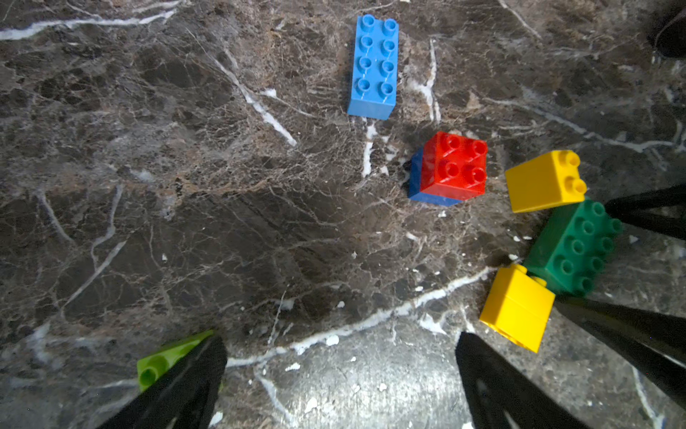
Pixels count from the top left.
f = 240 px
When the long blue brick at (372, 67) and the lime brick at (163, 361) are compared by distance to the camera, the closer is the lime brick.
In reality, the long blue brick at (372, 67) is 3.0cm wide.
